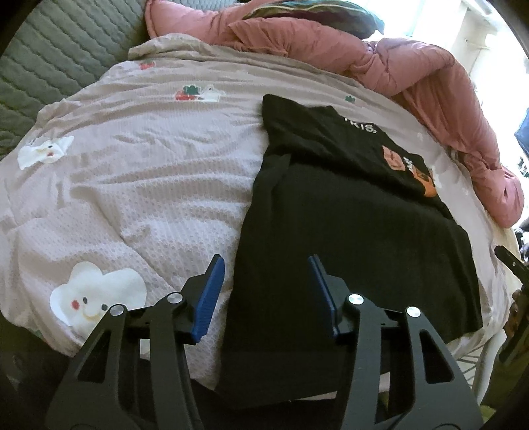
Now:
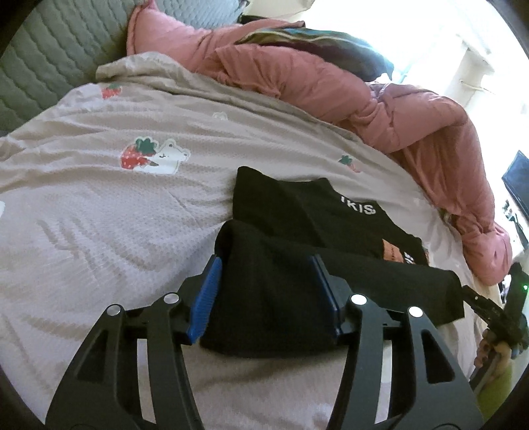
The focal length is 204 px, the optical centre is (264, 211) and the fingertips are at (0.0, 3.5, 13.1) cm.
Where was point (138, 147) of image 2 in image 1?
[186, 91]
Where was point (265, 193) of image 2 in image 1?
[285, 108]
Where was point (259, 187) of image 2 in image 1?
[280, 105]
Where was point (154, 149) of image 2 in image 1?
[198, 91]
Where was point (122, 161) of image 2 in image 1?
[176, 99]
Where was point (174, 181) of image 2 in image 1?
[219, 105]
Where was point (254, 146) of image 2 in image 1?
[273, 87]
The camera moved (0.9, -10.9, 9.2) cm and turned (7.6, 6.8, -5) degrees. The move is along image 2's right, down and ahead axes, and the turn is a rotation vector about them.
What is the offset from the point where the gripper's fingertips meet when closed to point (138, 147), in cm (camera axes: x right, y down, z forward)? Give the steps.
Match in image 1: (186, 91)
Lens distortion: too large to triangulate
Estimated depth ≈ 23.5 cm
Right of the camera ≈ -17.5 cm
Down from the camera ≈ -8.9 cm
From the fingertips = (right, down, depth) - fingertips = (-17.5, -8.9, 23.5) - (0.0, 3.5, 13.1) = (-17.5, -12.4, 10.4) cm
Between the fingers? no
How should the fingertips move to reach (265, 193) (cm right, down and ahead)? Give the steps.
Match in image 1: (285, 108)
Lens distortion: too large to triangulate
Estimated depth ≈ 24.5 cm
Right of the camera = (x - centre x) × depth / focal length = (265 - 264) × 24.5 / 204 = 0.1 cm
Down from the camera = (y - centre y) × depth / focal length = (193 - 211) × 24.5 / 204 = -2.2 cm
From the fingertips = (right, down, depth) - fingertips = (0.1, -2.2, 24.5) - (0.0, 3.5, 13.1) = (0.1, -5.7, 11.4) cm
Between the fingers? no
